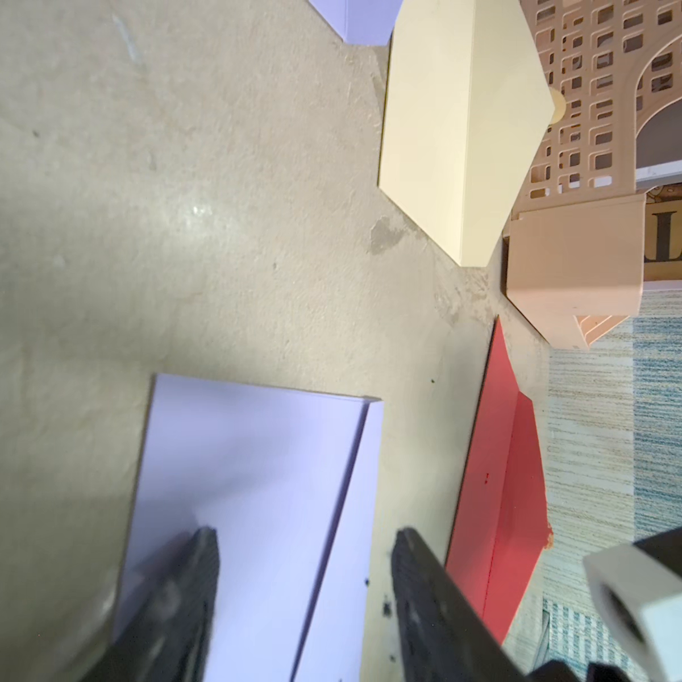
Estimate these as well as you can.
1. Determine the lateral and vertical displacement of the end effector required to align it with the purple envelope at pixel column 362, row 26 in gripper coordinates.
2.1 cm to the right, 12.0 cm up.
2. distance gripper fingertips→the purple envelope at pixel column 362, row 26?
17.1 cm.
